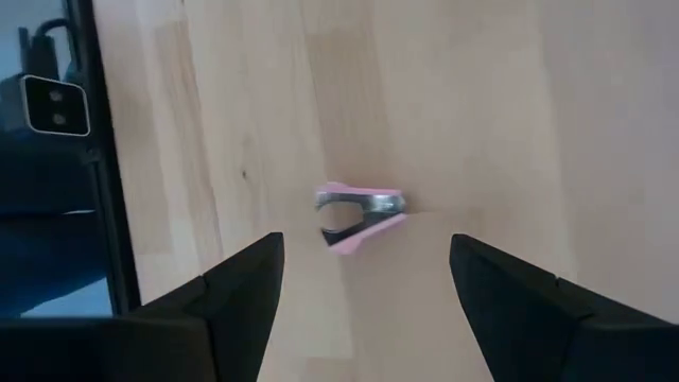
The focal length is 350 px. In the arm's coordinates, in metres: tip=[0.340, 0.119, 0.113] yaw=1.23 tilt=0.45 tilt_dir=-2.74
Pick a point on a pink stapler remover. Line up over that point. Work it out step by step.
Pink stapler remover: pixel (380, 202)
Spot straight below the gripper: (414, 211)
Error right in the image: about -0.020 m
Error up in the image: about 0.007 m
Image right, in the arm's axes = (cos(yaw), sin(yaw)) = (cos(1.23), sin(1.23)) = (0.334, 0.942)
Image up, in the arm's axes = (-sin(yaw), cos(yaw)) = (-0.942, 0.334)
Move = error right * image right + error up * image up = -0.020 * (0.334, 0.942) + 0.007 * (-0.942, 0.334) = (-0.013, -0.017) m
Target = tip + move = (0.340, 0.119) + (-0.013, -0.017) = (0.327, 0.102) m
Length of the move = sqrt((-0.013)^2 + (-0.017)^2) = 0.021 m
Lined up to begin with (within 0.02 m)? 0.021 >= 0.02, so no
